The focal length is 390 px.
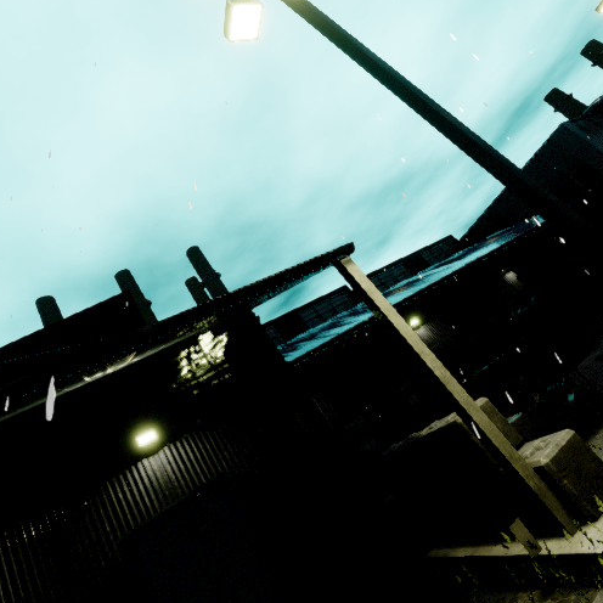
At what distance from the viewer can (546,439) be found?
692 cm

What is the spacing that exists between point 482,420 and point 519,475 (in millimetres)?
899

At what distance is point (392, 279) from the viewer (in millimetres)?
29023

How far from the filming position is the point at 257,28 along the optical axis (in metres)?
7.54

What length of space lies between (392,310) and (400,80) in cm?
384

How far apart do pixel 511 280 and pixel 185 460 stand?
975 inches

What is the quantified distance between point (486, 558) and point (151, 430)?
809 cm

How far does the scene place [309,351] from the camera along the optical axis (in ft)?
43.3

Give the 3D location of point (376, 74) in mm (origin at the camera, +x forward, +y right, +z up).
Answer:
(5432, 1027, 3198)

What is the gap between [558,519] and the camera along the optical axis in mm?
6070

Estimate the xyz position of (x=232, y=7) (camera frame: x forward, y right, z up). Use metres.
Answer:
(6.91, -1.30, 5.45)

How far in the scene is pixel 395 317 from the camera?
7.33 meters

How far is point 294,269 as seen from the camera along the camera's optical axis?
281 inches

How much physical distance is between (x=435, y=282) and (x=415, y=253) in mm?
15088

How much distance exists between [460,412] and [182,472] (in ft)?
24.1

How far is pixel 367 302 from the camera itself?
7.58 metres

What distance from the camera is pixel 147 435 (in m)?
10.4

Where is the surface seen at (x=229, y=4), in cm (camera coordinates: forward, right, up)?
(692, -137, 553)
